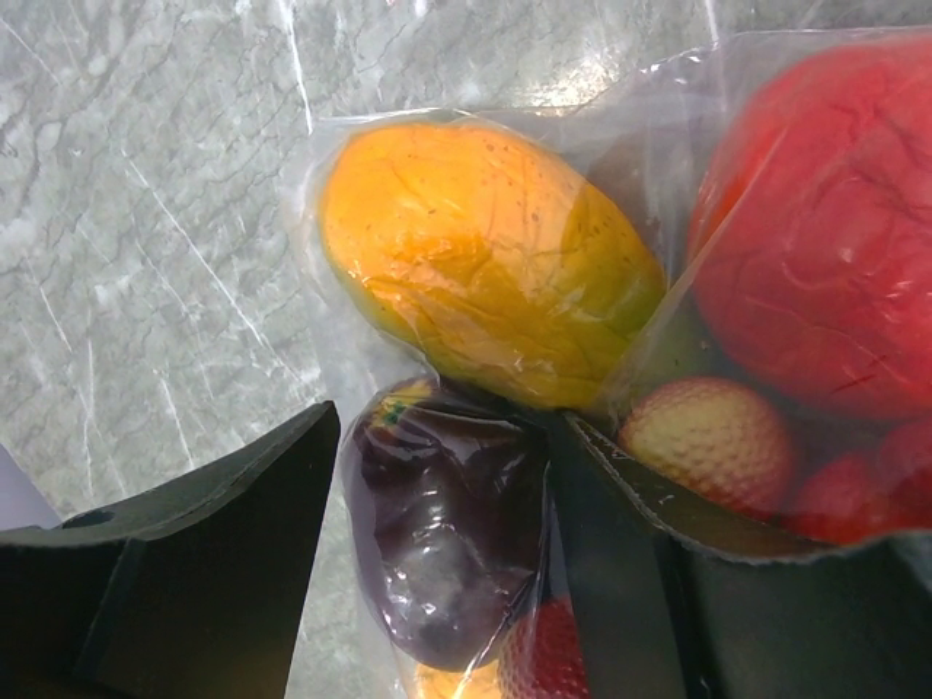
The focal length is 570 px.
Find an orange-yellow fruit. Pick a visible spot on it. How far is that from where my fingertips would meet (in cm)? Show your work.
Where the fingertips would meet: pixel (441, 421), depth ≈ 14.9 cm
Orange-yellow fruit: pixel (471, 243), depth ≈ 12.4 cm
Forward = object depth - fingertip depth = 12.4 - 14.9 = -2.5 cm
Right of the fingertips ≈ 0.7 cm
Down from the fingertips ≈ -4.1 cm
Total distance = sqrt(forward^2 + right^2 + down^2) = sqrt((-2.5)^2 + 0.7^2 + (-4.1)^2) = 4.9 cm
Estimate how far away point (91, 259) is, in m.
0.24
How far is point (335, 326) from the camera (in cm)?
21.5
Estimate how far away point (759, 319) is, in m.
0.11
